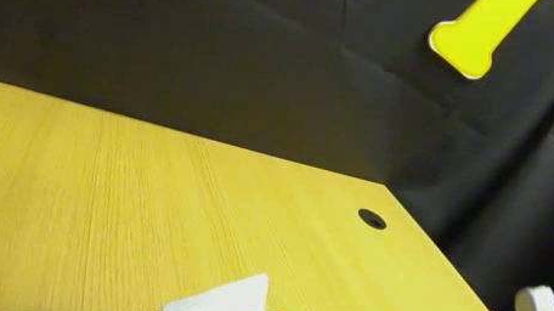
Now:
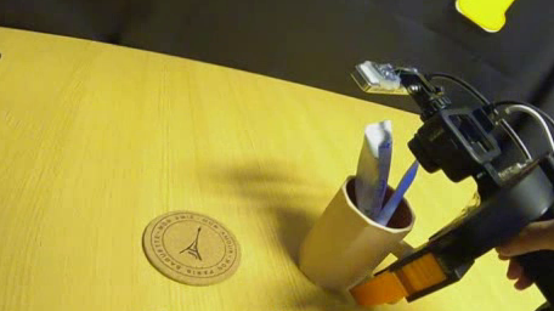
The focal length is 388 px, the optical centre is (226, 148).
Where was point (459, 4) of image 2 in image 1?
[435, 39]
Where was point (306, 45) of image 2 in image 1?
[211, 86]
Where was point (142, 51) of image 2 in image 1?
out of view
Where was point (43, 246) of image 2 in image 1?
out of view
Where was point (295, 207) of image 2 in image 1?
out of view
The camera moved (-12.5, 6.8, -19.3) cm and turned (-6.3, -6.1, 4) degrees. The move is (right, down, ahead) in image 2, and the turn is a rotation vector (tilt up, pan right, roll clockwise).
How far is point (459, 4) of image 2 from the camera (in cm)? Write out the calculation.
Match in image 1: (435, 39)
Lens distortion: too large to triangulate
Depth by eye ≈ 62.6 cm
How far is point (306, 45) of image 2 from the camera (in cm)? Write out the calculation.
Match in image 1: (211, 86)
Lens distortion: too large to triangulate
Depth by eye ≈ 69.3 cm
